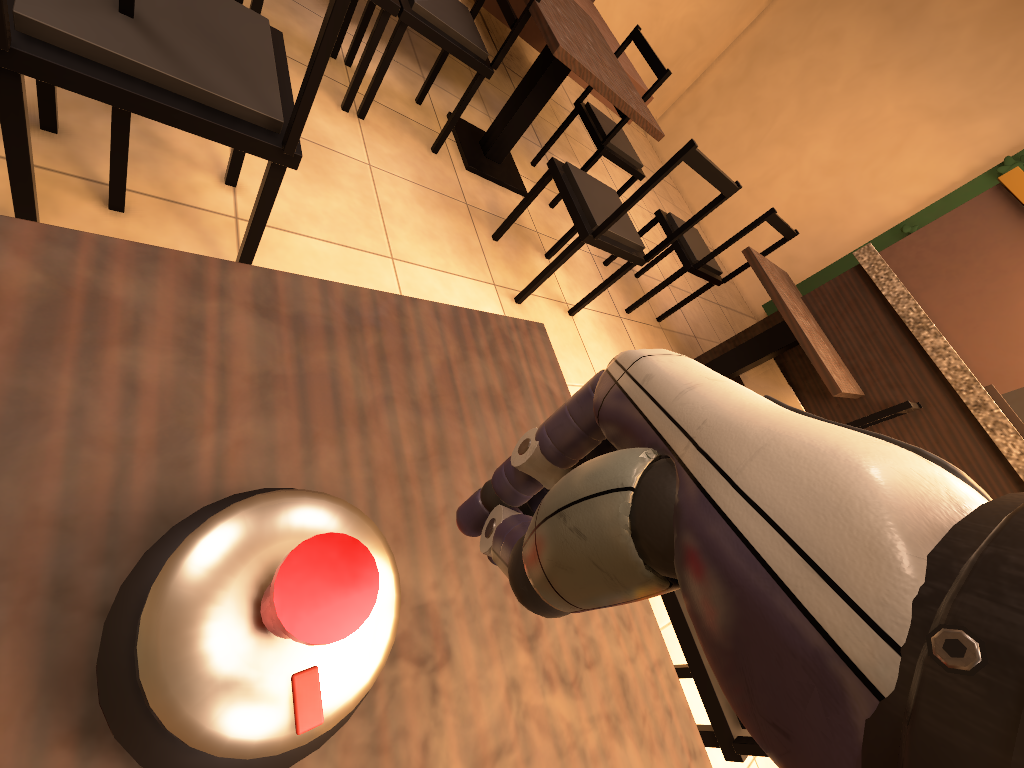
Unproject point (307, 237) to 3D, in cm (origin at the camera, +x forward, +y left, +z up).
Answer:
(142.1, 66.6, 47.7)

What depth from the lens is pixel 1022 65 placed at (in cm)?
349.0

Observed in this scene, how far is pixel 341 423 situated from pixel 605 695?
33.5 centimetres

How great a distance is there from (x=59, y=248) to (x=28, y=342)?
76 mm

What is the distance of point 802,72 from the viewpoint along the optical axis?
4628mm

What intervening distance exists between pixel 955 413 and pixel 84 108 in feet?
10.84

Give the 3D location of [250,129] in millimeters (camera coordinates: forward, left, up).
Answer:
(847, 507, 494)

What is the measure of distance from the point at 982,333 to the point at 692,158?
2146 mm

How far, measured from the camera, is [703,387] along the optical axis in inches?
3.59

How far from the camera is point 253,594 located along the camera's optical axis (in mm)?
208

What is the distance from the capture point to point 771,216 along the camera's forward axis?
7.088 feet

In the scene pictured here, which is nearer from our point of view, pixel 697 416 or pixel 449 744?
pixel 697 416

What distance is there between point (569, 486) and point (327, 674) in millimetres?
196

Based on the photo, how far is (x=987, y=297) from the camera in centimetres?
231.7

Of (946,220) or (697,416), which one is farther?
(946,220)

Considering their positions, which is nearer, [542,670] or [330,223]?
[542,670]

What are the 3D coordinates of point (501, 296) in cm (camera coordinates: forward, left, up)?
(195.5, 4.7, 39.2)

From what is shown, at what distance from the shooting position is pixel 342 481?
1.101 ft

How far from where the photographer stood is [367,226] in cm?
162.4

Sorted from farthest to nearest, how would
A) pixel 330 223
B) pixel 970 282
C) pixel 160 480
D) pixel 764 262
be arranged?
pixel 970 282, pixel 764 262, pixel 330 223, pixel 160 480

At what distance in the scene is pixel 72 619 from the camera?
21.8cm

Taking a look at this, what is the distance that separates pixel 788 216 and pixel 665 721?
18.087ft

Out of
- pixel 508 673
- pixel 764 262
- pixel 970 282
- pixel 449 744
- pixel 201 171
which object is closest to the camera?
pixel 449 744
